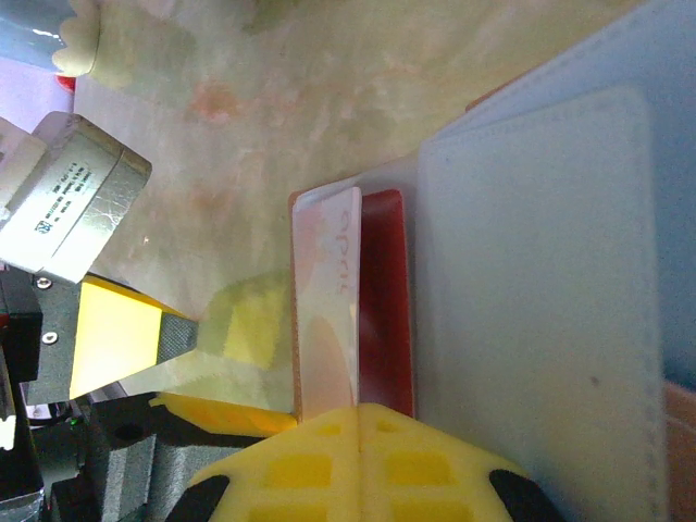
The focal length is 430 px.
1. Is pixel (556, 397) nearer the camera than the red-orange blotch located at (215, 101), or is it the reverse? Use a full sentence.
Measured from the camera, the closer of pixel (556, 397) and the red-orange blotch located at (215, 101) is pixel (556, 397).
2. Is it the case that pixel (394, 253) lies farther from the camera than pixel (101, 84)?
no
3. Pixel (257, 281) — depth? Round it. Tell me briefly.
The distance from the camera to pixel (257, 281) is 7 inches.
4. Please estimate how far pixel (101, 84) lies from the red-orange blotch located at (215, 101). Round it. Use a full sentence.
The actual distance between pixel (101, 84) and the red-orange blotch located at (215, 101) is close to 10 inches.
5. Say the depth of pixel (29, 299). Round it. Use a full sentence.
From the viewpoint of this photo, pixel (29, 299) is 6 inches away.
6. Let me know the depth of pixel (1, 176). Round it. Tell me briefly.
From the lens, pixel (1, 176) is about 4 inches away.
